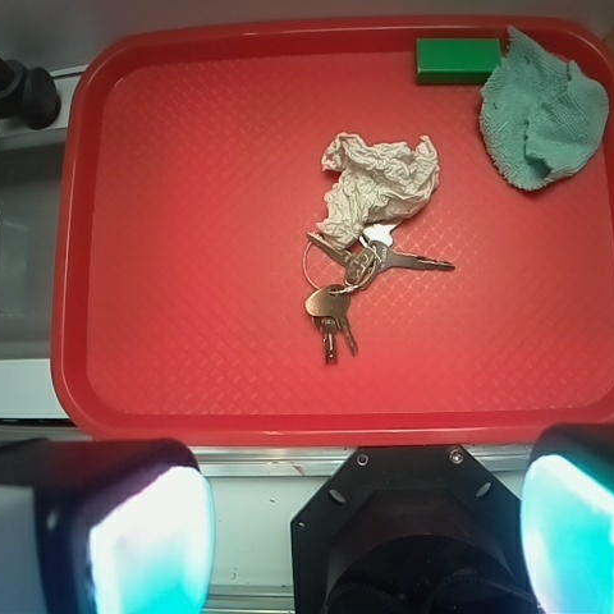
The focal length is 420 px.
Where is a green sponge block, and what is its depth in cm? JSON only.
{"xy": [458, 60], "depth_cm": 29.8}
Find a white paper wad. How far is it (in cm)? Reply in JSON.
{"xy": [379, 186], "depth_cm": 27.5}
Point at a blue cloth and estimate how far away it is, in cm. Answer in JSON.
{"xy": [545, 114], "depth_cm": 29.1}
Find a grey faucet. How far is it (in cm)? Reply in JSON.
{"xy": [8, 87], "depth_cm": 28.5}
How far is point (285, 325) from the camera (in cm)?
29.1
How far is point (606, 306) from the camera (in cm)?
28.9
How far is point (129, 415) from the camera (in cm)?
28.6
